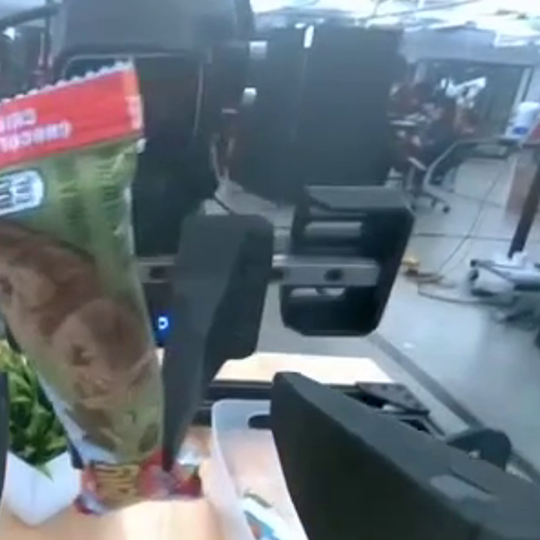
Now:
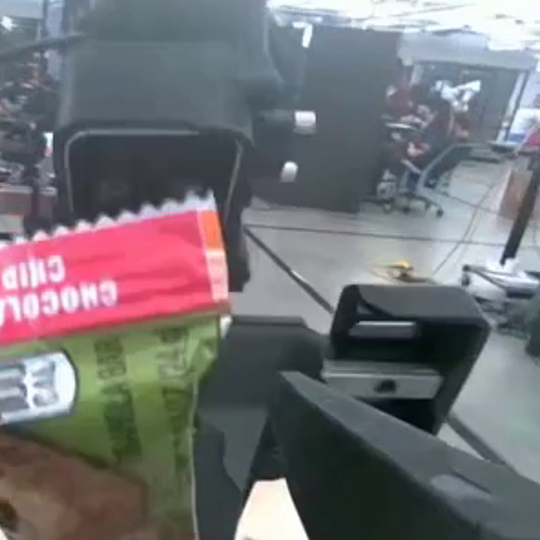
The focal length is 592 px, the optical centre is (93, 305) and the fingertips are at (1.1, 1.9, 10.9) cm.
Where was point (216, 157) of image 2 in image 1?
[183, 79]
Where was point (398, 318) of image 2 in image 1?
[346, 217]
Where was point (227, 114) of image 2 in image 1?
[191, 40]
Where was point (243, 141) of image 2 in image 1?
[204, 63]
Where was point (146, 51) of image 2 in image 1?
out of view
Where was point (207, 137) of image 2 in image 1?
[175, 59]
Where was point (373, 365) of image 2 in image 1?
[323, 258]
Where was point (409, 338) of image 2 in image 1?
[357, 237]
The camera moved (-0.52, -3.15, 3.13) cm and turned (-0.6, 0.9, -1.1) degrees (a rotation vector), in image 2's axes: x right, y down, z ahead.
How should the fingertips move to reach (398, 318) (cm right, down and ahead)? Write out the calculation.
Match in image 1: (346, 217)
Lens distortion: small
Without the rotation = (346, 217) rotated by (0.6, -0.9, 1.1) degrees = (337, 216)
Shift in y = 216 - 318 = -102 px
Pixels from centre = 216 - 305 = -89 px
Depth = (focal length * move down - pixels from centre * move ahead) / shift = (592 * (-3.15) - (-89) * 3.13) / (-102) = (-1864.8 - (-278.57)) / (-102) = -1586.23 / (-102) = 15.6 cm
Right of the camera = (x - centre x) * depth / focal length = (398 - 93) * 15.6 / 592 = 8.0 cm
Down from the camera = (y - centre y) * depth / focal length = (318 - 305) * 15.6 / 592 = 0.3 cm
From the fingertips = (right, down, depth) - fingertips = (8.0, 0.3, 15.6) - (1.1, 1.9, 10.9) = (6.9, -1.6, 4.7) cm
If I closed now, would that point be between the fingertips? no
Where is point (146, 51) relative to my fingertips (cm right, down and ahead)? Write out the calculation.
Match in image 1: out of view, so can't triangulate
Estimated depth ~ 15.7 cm
Right of the camera = (x - centre x) * depth / focal length = (146 - 93) * 15.7 / 592 = 1.4 cm
Down from the camera = (y - centre y) * depth / focal length = (51 - 305) * 15.7 / 592 = -6.7 cm
From the fingertips = (right, down, depth) - fingertips = (1.4, -6.7, 15.7) - (1.1, 1.9, 10.9) = (0.3, -8.6, 4.8) cm
If I closed now, would that point be between the fingertips? no
